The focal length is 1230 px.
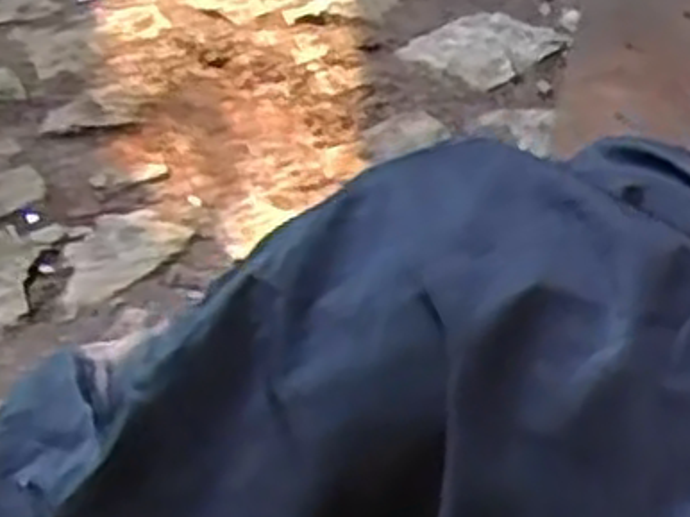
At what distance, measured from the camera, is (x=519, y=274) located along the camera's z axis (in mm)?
439

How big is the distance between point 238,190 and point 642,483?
713 millimetres

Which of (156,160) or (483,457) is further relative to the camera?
(156,160)

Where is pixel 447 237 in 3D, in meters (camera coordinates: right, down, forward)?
(0.038, -0.008, 0.458)

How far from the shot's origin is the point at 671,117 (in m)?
1.018

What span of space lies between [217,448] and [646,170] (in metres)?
0.218

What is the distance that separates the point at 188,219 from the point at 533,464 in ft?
2.150

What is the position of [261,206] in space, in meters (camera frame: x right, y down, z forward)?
(-0.072, -0.045, 1.065)

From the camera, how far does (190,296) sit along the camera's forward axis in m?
0.977

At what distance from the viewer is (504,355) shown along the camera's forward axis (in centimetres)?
43.9

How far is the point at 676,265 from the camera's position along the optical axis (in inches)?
16.03

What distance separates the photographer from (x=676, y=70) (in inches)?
41.94

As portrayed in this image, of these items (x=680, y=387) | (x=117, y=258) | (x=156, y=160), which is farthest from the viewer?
(x=156, y=160)

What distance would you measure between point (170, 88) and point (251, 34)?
120 mm

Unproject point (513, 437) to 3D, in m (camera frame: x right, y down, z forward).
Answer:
(0.060, 0.063, 0.439)

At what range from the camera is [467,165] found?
48.1 centimetres

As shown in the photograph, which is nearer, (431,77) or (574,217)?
(574,217)

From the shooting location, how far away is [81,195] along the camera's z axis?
1.085 metres

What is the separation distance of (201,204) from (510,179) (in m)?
0.631

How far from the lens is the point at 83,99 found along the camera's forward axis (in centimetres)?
120.6

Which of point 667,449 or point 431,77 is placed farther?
point 431,77

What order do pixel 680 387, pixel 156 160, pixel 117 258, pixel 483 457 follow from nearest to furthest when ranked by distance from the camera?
pixel 680 387 < pixel 483 457 < pixel 117 258 < pixel 156 160

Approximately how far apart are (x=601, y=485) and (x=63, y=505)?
259 millimetres
